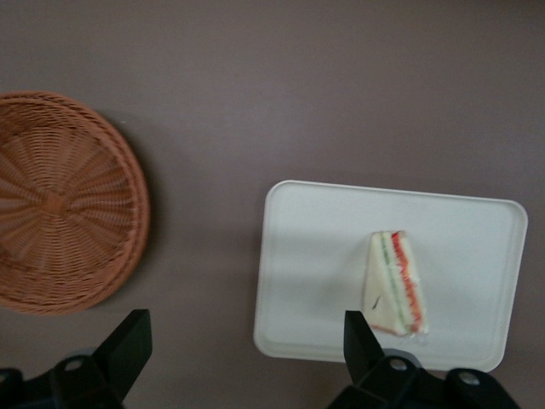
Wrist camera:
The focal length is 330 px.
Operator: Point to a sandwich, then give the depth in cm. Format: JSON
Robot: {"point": [397, 284], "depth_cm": 43.1}
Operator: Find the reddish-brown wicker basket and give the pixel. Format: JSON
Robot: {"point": [59, 200]}
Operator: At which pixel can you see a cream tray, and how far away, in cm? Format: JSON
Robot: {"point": [315, 256], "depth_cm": 48.6}
